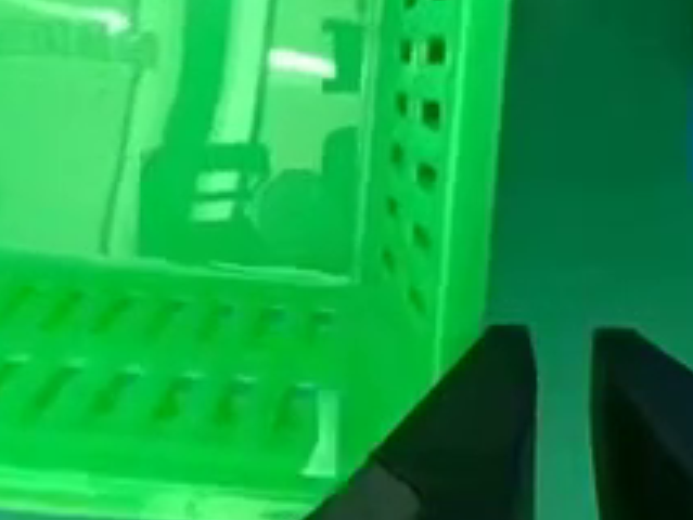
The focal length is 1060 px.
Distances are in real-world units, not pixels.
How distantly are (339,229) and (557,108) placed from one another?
0.040m

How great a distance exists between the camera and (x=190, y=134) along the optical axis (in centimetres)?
16.9

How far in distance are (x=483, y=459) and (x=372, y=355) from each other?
0.067 metres

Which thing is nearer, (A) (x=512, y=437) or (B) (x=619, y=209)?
(A) (x=512, y=437)

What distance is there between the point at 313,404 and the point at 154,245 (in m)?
0.052

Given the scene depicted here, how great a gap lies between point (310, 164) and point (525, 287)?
1.62 inches

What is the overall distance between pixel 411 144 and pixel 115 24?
2.39 inches

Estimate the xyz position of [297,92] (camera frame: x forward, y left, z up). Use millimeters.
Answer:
(166, 7, 26)

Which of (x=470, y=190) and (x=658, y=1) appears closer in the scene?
(x=470, y=190)

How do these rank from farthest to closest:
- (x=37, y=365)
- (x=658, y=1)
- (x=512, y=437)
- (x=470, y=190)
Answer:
(x=658, y=1) → (x=37, y=365) → (x=470, y=190) → (x=512, y=437)

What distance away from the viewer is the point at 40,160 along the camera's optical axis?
0.565 feet

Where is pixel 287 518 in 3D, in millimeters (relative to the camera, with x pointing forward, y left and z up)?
(110, 6, -26)

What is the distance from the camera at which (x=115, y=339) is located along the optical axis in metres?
0.152

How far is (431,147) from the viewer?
11.5cm

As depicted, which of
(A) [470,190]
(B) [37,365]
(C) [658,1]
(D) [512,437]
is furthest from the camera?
(C) [658,1]

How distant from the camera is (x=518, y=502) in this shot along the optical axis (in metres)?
0.079

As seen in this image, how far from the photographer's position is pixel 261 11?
16.5 cm

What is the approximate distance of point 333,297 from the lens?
0.555 ft

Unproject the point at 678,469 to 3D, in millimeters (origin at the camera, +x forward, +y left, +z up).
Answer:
(73, -24, -15)

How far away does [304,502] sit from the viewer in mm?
109

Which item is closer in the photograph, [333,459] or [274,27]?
[333,459]

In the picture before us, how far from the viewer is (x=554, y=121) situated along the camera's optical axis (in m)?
0.169

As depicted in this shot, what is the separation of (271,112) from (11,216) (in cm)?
4.5
